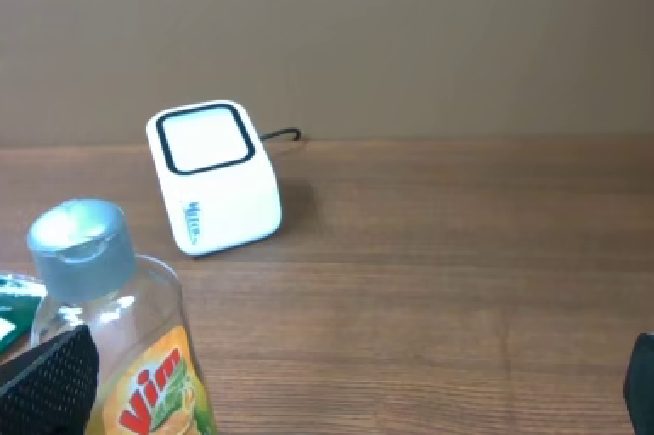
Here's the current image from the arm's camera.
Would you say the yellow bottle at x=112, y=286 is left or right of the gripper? left
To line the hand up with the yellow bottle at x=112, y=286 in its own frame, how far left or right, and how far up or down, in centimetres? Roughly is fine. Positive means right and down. [-9, 5]
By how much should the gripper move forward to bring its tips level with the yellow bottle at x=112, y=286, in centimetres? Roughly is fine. 8
